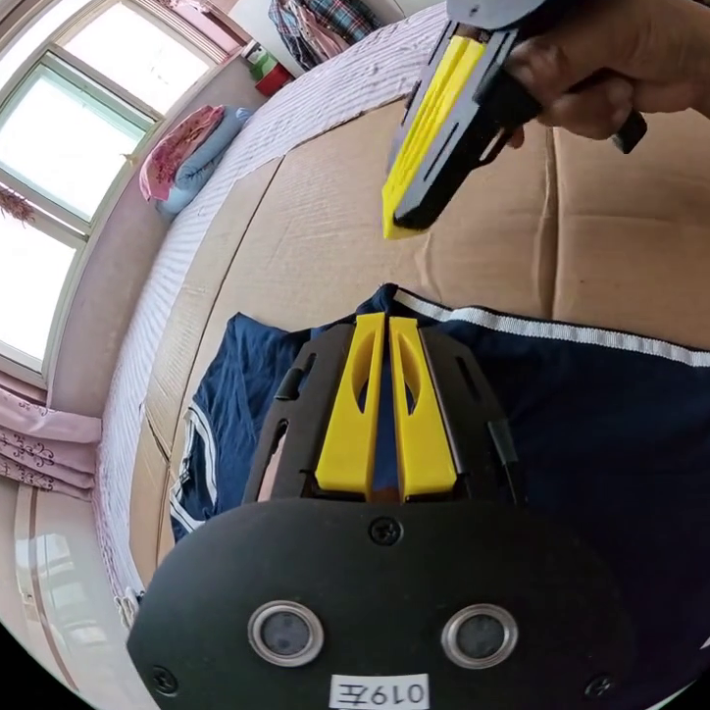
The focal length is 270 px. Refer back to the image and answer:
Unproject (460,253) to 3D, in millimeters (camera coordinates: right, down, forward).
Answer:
(93, -89, 222)

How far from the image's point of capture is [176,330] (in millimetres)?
661

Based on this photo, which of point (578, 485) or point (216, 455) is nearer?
point (578, 485)

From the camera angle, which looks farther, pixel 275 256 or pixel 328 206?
pixel 275 256

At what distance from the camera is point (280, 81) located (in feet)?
5.287

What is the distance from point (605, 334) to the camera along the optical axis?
12.8 cm

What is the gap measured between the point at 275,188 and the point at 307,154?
103mm

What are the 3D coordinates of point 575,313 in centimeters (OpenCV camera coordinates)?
(15.4, -2.5, 15.4)

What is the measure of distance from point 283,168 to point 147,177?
1.288m

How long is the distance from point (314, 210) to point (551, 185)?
1.081 ft

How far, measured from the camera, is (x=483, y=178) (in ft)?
0.715

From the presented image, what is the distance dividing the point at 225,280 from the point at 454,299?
490mm

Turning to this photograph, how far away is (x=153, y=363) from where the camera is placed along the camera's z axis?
73.2 cm

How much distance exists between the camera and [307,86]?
2.628ft

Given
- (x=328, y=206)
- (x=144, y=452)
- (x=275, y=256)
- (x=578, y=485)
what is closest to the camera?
(x=578, y=485)

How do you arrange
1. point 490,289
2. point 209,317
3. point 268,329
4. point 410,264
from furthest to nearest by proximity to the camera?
point 209,317 → point 268,329 → point 410,264 → point 490,289

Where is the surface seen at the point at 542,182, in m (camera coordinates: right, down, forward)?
(0.169, -0.151, 0.180)

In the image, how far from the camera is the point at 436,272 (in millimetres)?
233

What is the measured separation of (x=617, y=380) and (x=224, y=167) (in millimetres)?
1588

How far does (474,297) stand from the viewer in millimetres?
206

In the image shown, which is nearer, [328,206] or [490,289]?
[490,289]

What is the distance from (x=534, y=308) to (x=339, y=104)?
29.28 inches

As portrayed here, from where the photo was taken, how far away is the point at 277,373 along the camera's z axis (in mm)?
314
